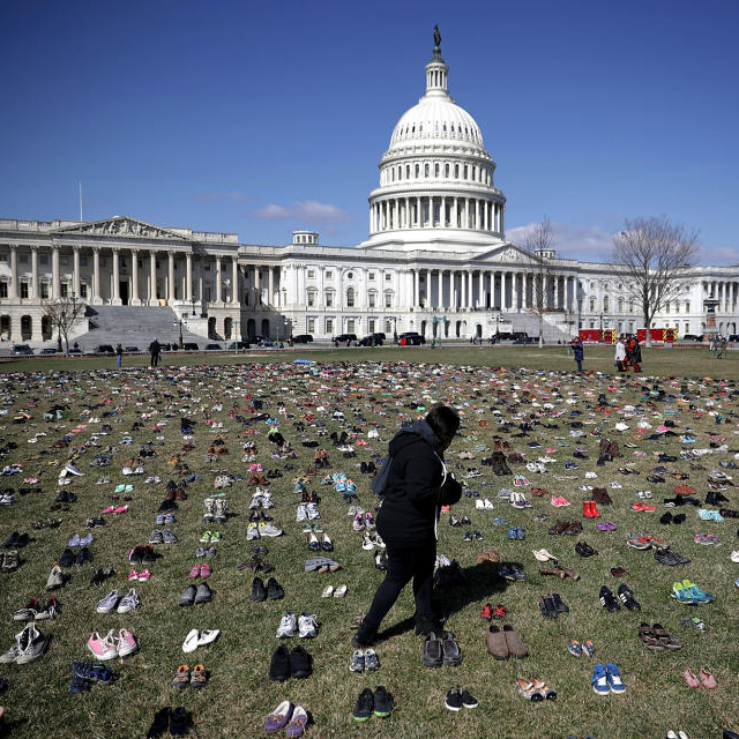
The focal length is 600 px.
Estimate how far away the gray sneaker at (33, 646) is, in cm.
535.5
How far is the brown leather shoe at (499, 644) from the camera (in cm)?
539.1
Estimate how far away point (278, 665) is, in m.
5.051
